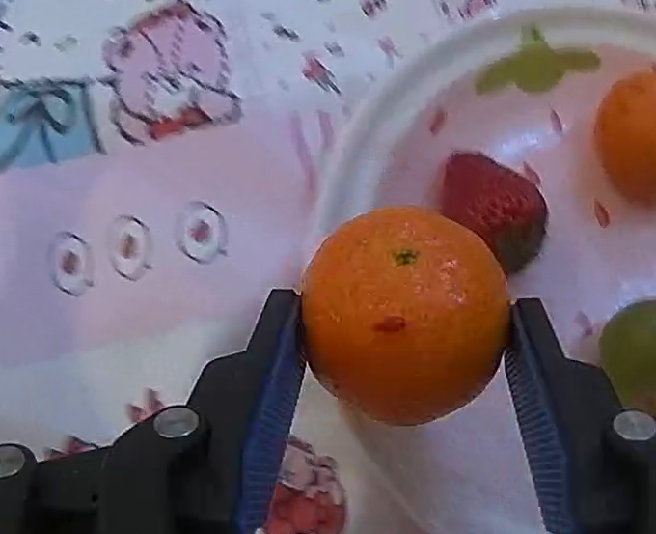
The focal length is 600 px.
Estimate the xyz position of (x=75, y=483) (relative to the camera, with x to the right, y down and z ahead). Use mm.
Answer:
(-37, 32, 77)

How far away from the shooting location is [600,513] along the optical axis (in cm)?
6.5

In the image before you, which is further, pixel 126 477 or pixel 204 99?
pixel 204 99

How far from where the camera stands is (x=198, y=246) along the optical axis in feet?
0.57

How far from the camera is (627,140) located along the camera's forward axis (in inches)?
6.64

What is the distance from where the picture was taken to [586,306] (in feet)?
0.58

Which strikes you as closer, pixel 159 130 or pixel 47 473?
pixel 47 473

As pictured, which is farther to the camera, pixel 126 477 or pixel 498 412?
pixel 498 412

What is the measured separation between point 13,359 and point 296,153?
111 millimetres

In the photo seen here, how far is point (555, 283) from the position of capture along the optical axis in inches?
7.07

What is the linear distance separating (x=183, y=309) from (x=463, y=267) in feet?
0.30

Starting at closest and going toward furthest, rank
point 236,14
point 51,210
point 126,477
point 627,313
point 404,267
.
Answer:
point 126,477, point 404,267, point 627,313, point 51,210, point 236,14

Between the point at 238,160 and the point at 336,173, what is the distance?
1.27 inches

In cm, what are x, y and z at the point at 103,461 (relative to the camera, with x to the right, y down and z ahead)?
(-3.3, 3.0, 8.1)

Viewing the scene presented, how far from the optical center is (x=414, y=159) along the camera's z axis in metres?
0.18

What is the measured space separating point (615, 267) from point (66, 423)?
0.595 ft

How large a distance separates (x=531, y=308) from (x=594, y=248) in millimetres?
90

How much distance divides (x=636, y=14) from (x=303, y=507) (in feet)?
0.66

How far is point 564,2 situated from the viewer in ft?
0.62

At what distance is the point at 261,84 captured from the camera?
0.19m

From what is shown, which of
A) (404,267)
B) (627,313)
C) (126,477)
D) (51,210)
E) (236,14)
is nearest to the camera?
(126,477)

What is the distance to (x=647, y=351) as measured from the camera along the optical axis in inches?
5.76

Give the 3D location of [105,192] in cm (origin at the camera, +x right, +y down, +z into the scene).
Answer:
(-7.0, -2.1, 17.7)
